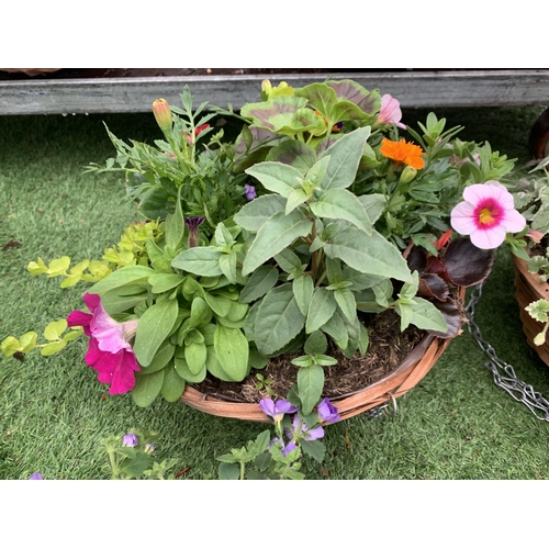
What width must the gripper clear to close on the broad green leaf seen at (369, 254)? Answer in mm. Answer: To fit around the broad green leaf seen at (369, 254), the fingers should spread 32 mm.
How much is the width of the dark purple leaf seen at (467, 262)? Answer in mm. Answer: A gripper closing on the dark purple leaf seen at (467, 262) needs an opening of about 45 mm.
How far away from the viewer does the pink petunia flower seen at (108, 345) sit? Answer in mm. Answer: The pink petunia flower seen at (108, 345) lies at roughly 668 mm from the camera.
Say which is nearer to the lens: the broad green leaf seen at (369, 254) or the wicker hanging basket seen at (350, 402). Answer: Depth-wise, of the broad green leaf seen at (369, 254) and the wicker hanging basket seen at (350, 402), the nearer is the broad green leaf.
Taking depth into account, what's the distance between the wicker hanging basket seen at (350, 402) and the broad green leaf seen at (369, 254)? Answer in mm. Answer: A straight line from the wicker hanging basket seen at (350, 402) to the broad green leaf seen at (369, 254) would be 165 mm long.
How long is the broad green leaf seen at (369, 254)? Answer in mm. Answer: The longest measurement of the broad green leaf seen at (369, 254) is around 66 mm.
